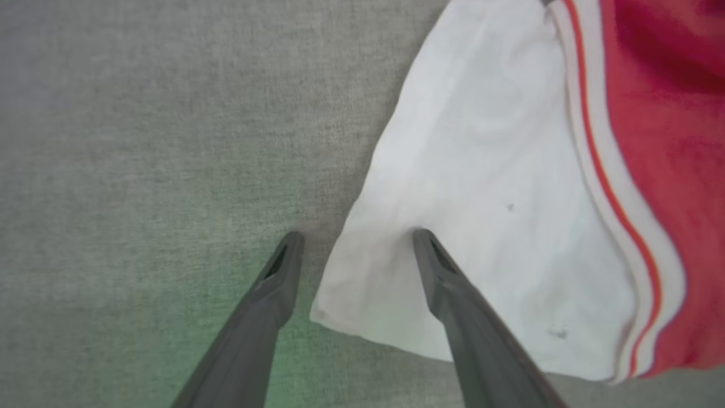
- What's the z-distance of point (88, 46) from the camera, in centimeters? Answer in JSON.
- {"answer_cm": 10.2}
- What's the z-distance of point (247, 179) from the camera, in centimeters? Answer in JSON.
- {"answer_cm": 10.1}
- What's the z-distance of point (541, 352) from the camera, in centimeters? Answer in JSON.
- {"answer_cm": 11.1}
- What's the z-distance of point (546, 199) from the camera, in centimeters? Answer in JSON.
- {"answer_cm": 10.8}
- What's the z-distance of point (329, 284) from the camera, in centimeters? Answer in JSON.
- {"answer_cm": 9.9}
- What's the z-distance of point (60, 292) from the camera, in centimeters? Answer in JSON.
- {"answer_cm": 9.5}
